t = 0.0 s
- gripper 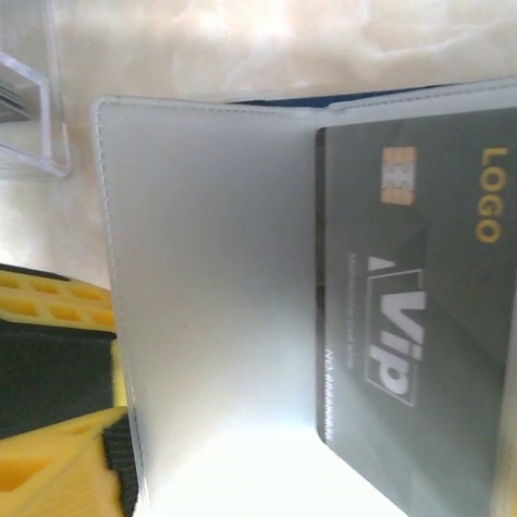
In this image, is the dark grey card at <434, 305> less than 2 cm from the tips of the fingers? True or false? False
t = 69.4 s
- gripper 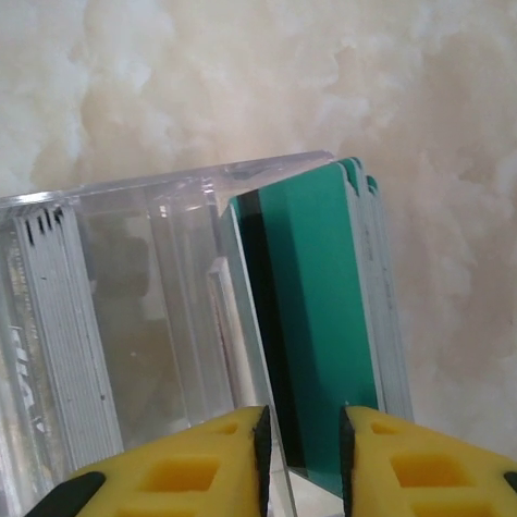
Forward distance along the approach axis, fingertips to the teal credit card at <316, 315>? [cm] 2.5 cm
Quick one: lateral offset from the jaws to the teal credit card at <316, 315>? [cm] Right by 0.3 cm
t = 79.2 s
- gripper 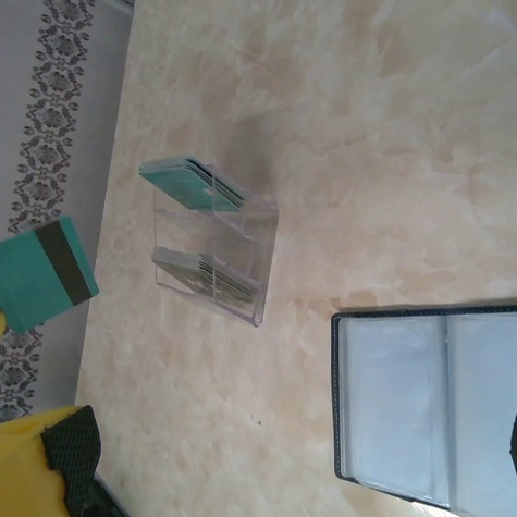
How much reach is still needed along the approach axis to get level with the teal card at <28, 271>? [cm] 14.2 cm
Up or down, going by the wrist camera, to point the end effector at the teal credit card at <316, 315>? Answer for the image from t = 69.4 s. Up
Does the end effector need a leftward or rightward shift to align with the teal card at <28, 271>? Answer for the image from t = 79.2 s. Left
